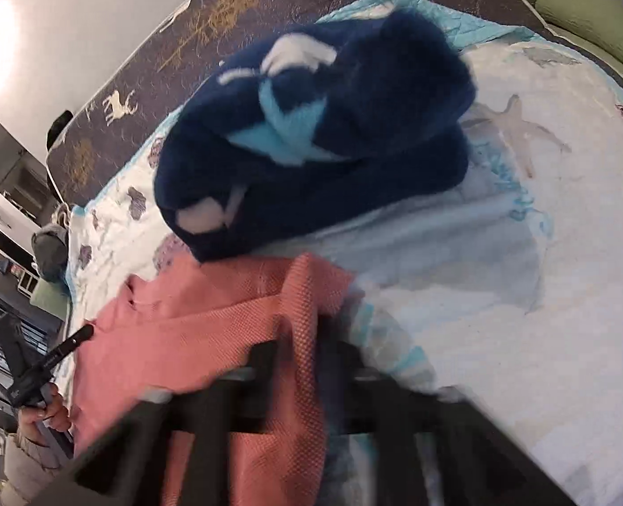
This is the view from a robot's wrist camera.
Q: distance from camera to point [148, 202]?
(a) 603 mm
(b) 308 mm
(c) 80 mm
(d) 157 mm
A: (a)
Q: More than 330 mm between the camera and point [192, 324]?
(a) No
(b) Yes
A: (a)
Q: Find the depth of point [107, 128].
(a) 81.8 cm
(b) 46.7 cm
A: (a)
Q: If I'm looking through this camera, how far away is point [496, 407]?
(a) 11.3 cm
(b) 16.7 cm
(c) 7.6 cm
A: (c)
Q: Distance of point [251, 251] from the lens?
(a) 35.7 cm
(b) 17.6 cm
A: (b)
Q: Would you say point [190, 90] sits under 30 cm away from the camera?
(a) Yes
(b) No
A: (b)
